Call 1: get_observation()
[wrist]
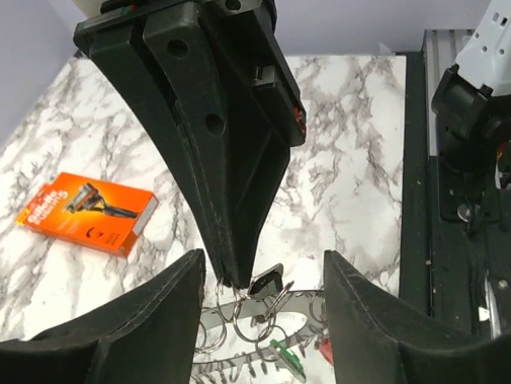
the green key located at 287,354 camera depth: 42.8 centimeters.
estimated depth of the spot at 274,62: 18.7 centimeters.
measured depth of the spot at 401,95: 64.0 centimeters.
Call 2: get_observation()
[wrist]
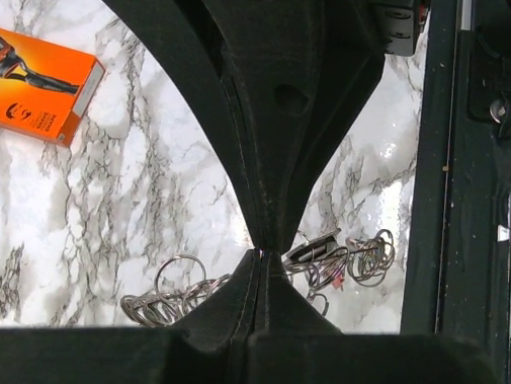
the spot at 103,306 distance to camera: 38.1 centimeters.
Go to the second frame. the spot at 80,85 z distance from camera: 42.3 centimeters.
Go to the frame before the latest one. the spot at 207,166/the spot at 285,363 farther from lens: The spot at 285,363.
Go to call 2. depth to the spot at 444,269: 36.9 centimeters.
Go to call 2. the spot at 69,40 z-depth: 47.0 centimeters.
